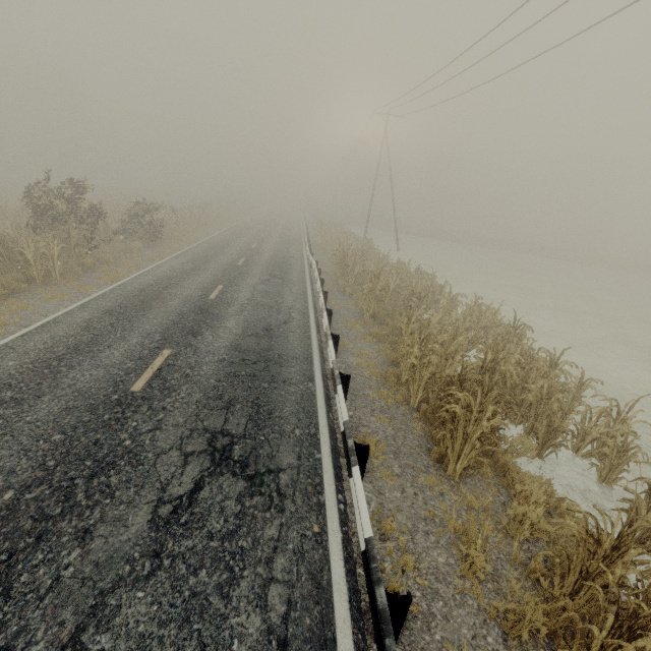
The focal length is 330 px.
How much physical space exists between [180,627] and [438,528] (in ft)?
10.7

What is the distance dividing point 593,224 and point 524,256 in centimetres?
2775

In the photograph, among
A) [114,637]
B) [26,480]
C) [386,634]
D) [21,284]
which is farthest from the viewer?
[21,284]

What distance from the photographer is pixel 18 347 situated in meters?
7.27

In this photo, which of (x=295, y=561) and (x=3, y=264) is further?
(x=3, y=264)

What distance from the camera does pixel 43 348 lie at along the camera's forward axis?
288 inches

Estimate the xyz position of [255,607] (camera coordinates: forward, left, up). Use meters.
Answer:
(3.34, 0.71, -2.90)

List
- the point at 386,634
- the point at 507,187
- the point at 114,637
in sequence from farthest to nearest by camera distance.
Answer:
1. the point at 507,187
2. the point at 114,637
3. the point at 386,634

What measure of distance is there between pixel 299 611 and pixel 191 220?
32117 millimetres

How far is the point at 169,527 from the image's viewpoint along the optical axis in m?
3.94

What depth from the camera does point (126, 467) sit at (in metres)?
4.62

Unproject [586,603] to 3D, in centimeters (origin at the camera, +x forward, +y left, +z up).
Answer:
(376, -301, -321)

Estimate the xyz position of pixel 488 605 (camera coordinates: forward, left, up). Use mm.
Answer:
(3844, -1928, -3309)

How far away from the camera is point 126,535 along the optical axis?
3773mm

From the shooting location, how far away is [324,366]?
855cm

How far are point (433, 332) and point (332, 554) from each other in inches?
286

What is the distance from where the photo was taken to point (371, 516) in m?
4.55

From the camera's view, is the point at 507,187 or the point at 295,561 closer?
the point at 295,561

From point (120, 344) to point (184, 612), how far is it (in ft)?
20.6

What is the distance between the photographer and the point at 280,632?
3.20 meters

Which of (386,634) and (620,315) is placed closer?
(386,634)
